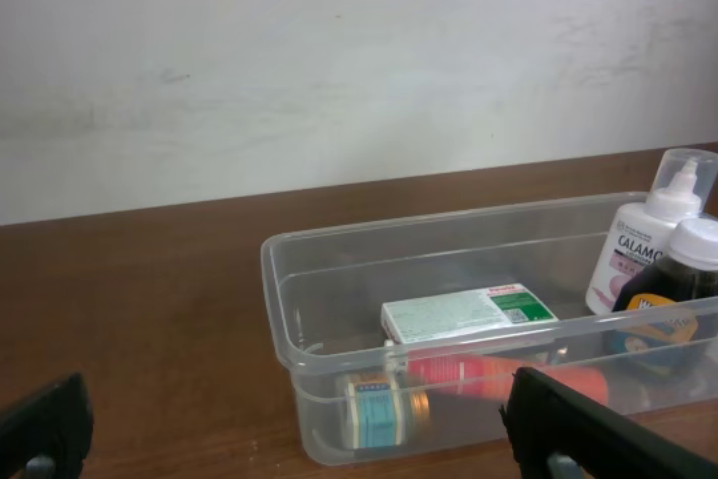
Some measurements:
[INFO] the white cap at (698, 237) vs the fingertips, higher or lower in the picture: higher
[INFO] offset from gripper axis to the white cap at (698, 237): 23.6 cm to the right, 3.8 cm down
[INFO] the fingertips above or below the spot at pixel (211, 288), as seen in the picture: below
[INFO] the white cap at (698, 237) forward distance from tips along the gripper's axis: 15.8 cm
